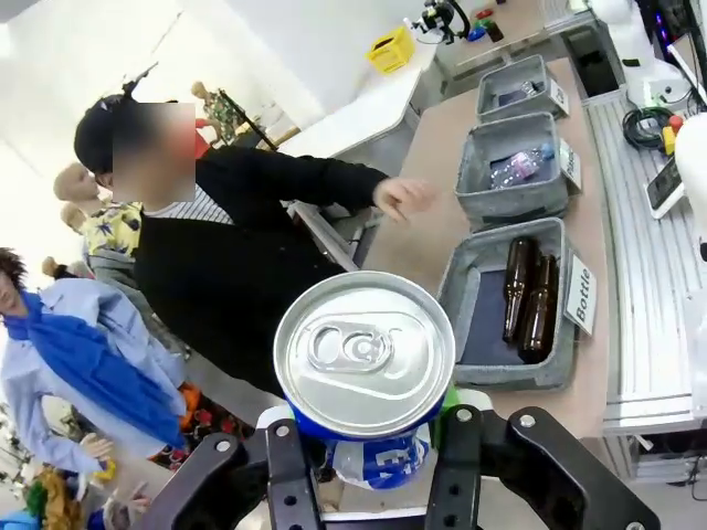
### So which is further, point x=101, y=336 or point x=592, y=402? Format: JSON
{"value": "point x=101, y=336"}

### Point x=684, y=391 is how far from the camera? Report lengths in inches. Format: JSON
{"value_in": 18.7}

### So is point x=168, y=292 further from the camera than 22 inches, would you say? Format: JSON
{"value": true}

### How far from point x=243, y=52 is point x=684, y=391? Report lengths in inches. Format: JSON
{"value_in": 100.8}

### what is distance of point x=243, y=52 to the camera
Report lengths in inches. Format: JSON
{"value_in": 83.8}

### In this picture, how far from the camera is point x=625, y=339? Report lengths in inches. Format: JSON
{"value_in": 23.8}

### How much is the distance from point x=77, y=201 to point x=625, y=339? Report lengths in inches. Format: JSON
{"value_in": 70.1}

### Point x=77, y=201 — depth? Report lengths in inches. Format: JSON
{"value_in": 51.4}

